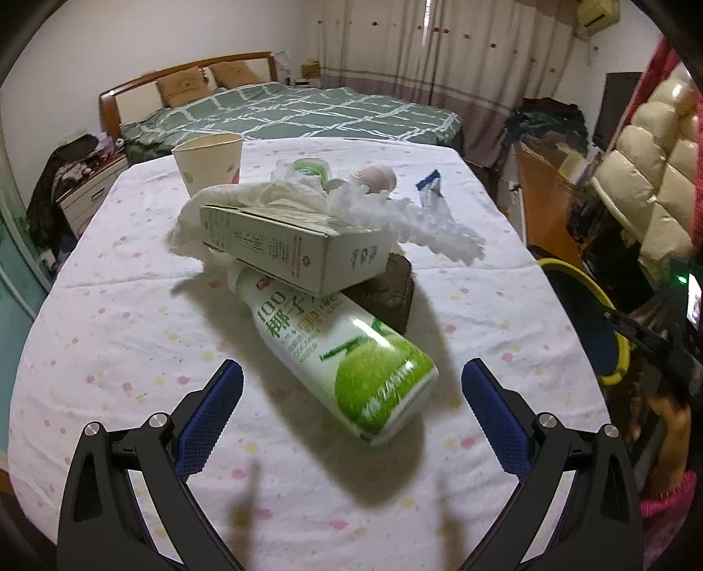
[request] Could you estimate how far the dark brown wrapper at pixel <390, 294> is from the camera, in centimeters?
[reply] ~18.4 centimeters.
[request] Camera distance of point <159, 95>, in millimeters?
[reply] ~1353 millimeters.
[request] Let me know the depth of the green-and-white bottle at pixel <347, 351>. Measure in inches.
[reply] ~4.8 inches.
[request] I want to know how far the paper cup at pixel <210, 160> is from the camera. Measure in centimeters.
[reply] ~22.6 centimeters.
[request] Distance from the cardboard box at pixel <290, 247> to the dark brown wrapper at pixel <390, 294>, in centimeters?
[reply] ~8.2 centimeters.
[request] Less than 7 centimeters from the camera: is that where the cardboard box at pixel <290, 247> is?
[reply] No.
